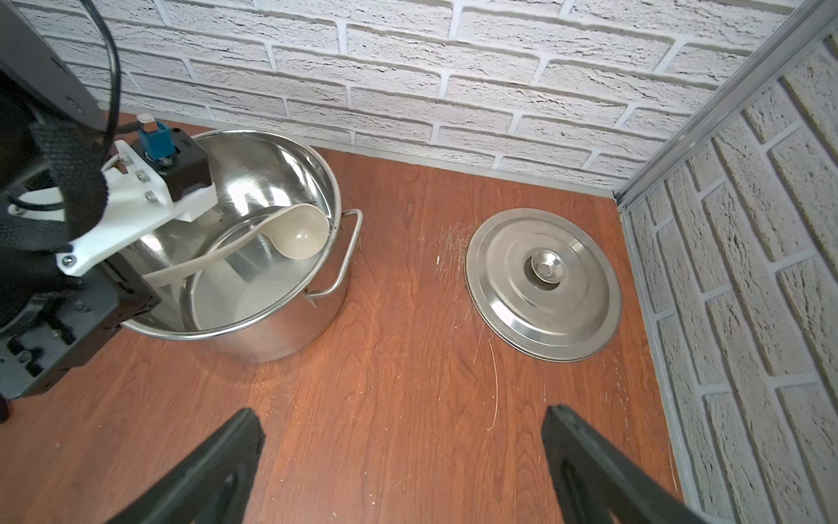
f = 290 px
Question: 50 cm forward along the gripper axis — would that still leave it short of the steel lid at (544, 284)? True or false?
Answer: false

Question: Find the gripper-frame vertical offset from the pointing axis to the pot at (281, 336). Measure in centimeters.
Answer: In gripper coordinates, the vertical correction needed to align with the pot at (281, 336) is 13.8 cm down.

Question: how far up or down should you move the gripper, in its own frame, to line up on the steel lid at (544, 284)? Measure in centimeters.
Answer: The up/down move of the end effector in its own frame that lines it up with the steel lid at (544, 284) is 16.4 cm down.

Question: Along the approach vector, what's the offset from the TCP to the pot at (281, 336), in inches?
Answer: Counting only the direction the gripper points, the pot at (281, 336) is ahead of the jaw tips by 7.9 in.

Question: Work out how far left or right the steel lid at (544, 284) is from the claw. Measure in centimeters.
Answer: Measured left/right from the fingertips, the steel lid at (544, 284) sits 22.5 cm to the right.

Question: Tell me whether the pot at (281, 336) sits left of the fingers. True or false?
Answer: true

